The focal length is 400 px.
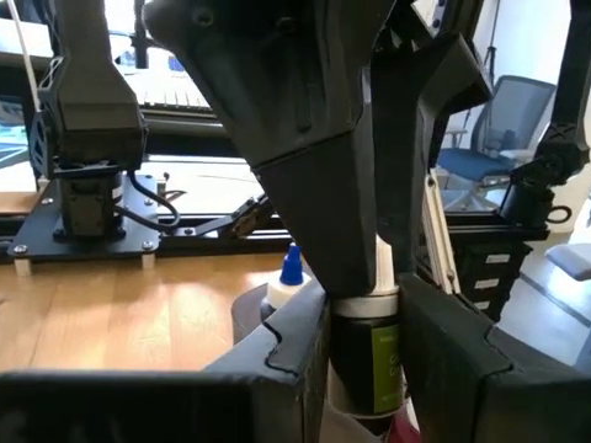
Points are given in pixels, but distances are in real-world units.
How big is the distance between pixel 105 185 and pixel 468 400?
1.294 feet

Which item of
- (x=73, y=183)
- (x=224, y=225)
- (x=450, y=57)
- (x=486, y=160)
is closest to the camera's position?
(x=450, y=57)

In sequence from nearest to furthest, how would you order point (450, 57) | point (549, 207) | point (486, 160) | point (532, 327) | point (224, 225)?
point (450, 57)
point (224, 225)
point (549, 207)
point (532, 327)
point (486, 160)

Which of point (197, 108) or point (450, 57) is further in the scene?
point (197, 108)

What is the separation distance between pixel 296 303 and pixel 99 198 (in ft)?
1.187

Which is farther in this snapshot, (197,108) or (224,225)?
(197,108)

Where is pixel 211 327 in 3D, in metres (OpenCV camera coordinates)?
(-0.073, 0.092, 0.348)

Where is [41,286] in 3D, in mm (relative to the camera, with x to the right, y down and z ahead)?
(-229, 58, 367)

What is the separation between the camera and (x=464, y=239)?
55.6 cm

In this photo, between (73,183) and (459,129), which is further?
(459,129)

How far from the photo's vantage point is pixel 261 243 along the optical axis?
1.520ft

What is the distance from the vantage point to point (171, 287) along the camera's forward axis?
39.1 cm

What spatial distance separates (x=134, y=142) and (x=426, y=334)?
35.7cm

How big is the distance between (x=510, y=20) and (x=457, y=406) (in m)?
3.509

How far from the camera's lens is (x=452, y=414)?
0.218 feet

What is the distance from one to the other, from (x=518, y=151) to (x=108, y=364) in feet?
9.329

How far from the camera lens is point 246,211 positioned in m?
0.442

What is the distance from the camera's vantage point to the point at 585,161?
1.779ft

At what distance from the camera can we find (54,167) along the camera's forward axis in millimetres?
371

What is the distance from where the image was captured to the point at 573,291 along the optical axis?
2.146m

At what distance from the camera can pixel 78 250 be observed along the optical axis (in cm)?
38.6

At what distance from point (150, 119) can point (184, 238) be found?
0.328 m

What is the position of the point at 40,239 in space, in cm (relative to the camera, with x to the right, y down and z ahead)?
(-24.5, 1.7, 39.1)
